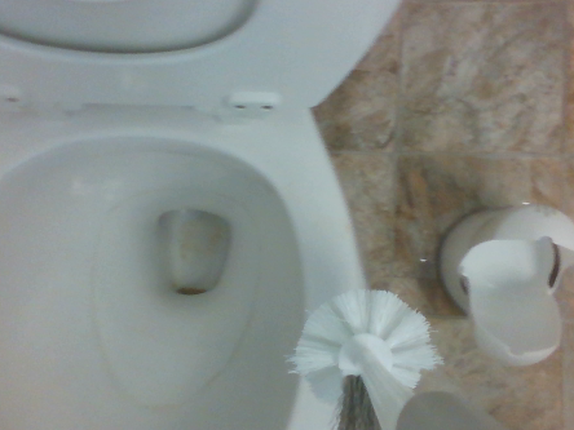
Estimate the distance between the camera and the small white brush holder. Answer in a sentence.
Answer: The small white brush holder sits about 88.2 cm away.
Has pixel (491, 193) got more than 200 cm of space between it and the camera? Yes or no?
Answer: No
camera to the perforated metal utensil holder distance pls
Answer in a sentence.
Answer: This photo doesn't show any perforated metal utensil holder.
Compute the depth of pixel (248, 143) in camera coordinates. Tell me briefly.
Answer: Approximately 58.9 cm.
